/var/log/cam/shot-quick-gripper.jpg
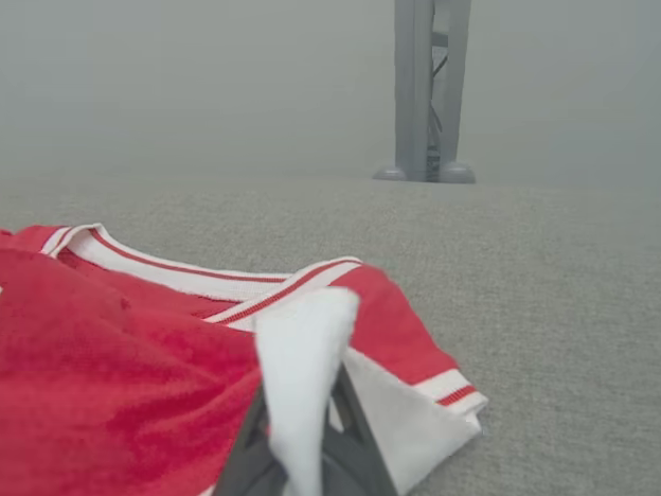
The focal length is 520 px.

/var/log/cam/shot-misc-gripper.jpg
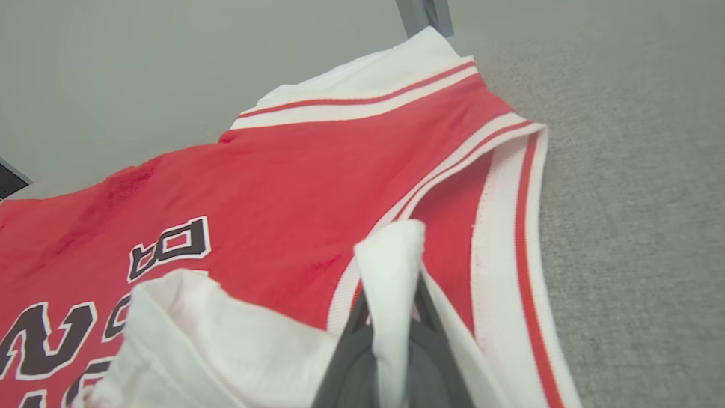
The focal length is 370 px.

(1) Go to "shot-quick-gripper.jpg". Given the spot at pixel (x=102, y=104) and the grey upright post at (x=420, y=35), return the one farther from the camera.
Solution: The spot at pixel (x=102, y=104) is the farther one.
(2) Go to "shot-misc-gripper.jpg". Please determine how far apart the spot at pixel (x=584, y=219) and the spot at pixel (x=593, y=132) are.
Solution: 4.6 cm or so.
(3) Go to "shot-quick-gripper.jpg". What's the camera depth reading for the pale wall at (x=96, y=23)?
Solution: That's 60.9 cm.
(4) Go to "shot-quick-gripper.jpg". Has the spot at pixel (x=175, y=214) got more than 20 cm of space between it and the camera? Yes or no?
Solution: Yes.
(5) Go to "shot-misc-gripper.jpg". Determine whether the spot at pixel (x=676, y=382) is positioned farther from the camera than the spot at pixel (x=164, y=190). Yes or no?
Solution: No.
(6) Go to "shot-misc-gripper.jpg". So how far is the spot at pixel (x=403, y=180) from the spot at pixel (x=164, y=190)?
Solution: Around 14.9 cm.
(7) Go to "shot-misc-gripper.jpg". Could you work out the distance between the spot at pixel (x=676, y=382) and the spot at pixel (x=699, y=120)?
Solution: 10.1 cm or so.
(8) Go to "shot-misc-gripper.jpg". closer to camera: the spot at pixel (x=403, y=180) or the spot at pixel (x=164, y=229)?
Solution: The spot at pixel (x=403, y=180) is closer.
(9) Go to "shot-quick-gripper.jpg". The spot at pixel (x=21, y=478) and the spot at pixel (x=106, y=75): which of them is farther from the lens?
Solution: It would be the spot at pixel (x=106, y=75).
